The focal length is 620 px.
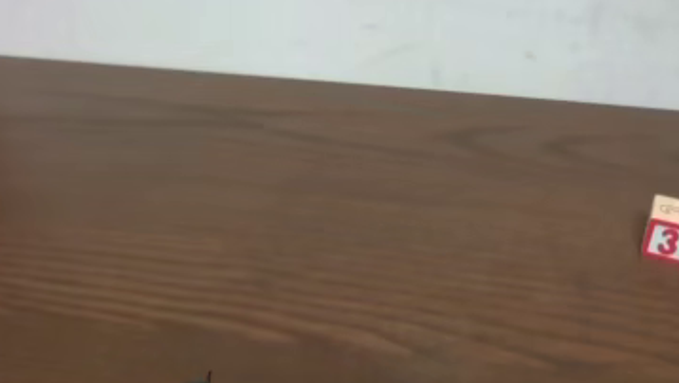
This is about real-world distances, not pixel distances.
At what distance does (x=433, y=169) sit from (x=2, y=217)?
29.7 cm

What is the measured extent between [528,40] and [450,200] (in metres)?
0.203

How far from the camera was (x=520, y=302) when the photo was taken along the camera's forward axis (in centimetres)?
34.7

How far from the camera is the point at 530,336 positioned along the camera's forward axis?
32.5 centimetres

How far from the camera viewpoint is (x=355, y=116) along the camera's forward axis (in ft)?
1.855

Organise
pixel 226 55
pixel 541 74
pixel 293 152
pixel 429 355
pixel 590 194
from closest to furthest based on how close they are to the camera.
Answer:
pixel 429 355
pixel 590 194
pixel 293 152
pixel 541 74
pixel 226 55

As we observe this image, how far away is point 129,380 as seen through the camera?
12.69 inches

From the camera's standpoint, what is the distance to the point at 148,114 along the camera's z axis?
22.93 inches

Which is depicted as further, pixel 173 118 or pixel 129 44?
pixel 129 44

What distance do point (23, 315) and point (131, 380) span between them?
0.087m

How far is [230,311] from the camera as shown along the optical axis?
359mm

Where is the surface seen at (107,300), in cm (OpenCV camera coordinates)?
(-12.8, 6.2, 37.5)

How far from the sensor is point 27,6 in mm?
669

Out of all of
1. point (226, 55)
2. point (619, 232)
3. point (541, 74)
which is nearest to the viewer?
point (619, 232)

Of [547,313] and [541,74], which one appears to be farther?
[541,74]

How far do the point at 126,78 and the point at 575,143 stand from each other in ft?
1.438

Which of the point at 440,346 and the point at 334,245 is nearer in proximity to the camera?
the point at 440,346

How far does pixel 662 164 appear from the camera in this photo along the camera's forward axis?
46.9 cm

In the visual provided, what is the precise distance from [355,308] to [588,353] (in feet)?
0.432

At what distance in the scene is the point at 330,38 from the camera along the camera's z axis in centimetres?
59.9

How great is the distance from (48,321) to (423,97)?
1.207ft

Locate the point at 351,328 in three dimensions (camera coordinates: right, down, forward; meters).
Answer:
(0.008, 0.075, 0.340)

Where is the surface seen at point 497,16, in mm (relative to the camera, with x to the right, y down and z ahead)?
(144, -160, 546)
